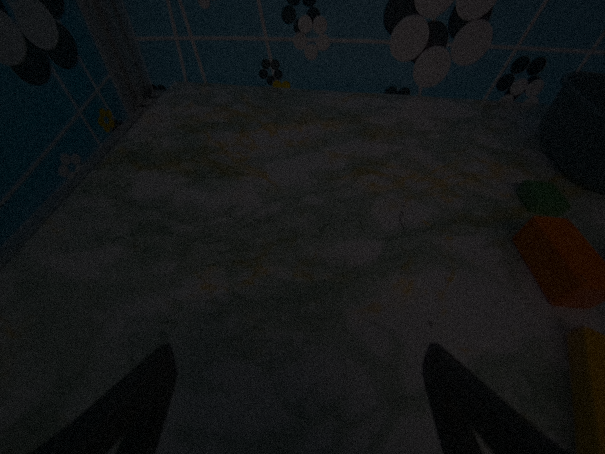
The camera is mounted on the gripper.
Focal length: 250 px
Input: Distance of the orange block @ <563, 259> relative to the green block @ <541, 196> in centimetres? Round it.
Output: 9
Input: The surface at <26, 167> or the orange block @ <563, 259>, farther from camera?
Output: surface at <26, 167>
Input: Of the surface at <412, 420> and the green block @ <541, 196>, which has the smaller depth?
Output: surface at <412, 420>
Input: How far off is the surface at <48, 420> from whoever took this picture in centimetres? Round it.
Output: 14
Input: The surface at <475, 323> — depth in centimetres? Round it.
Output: 19
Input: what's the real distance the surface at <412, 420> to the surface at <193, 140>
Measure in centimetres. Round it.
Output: 32
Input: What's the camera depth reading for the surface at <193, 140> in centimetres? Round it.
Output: 31
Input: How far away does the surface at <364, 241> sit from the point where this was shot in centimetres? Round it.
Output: 23
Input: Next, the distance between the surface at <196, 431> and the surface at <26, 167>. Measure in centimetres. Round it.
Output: 30
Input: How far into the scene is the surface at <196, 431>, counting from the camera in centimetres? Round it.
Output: 14
